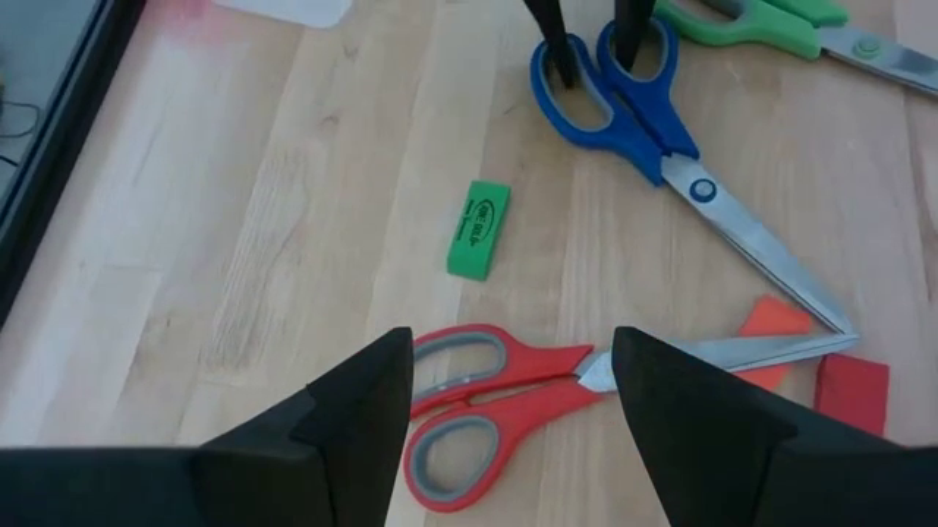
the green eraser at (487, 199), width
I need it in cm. 2.1 centimeters
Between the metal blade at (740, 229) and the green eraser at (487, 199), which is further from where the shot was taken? the green eraser
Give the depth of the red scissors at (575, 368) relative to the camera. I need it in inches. 7.8 inches
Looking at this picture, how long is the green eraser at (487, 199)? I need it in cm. 4.9 centimeters
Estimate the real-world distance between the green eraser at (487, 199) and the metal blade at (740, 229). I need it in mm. 113 millimeters
